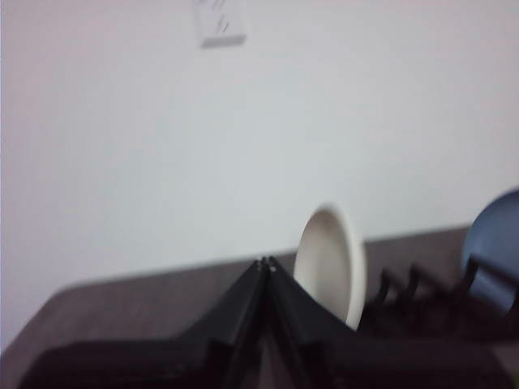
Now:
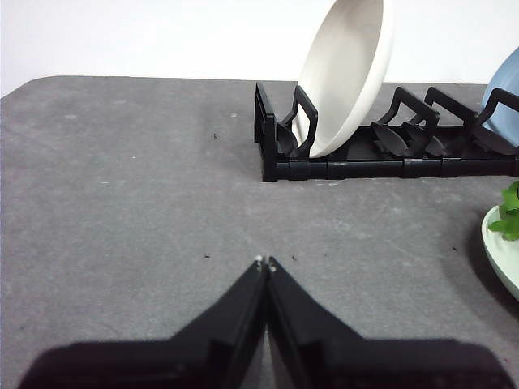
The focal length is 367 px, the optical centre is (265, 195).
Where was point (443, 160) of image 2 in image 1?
hidden
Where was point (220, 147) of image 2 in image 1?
hidden
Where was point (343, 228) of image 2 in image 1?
out of view
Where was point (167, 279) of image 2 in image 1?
out of view
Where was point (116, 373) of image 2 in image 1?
on the gripper
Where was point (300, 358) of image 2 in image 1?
on the gripper
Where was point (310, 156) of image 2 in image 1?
hidden
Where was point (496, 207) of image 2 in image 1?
out of view
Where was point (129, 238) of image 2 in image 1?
out of view
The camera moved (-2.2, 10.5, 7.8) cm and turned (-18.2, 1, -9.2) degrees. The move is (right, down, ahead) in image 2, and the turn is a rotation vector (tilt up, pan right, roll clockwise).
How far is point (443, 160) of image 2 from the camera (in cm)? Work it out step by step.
Same point in image 1: hidden, so can't triangulate
Estimated depth ≈ 43.6 cm
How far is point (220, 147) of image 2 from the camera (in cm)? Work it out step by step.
Same point in image 1: hidden, so can't triangulate
Estimated depth ≈ 48.1 cm
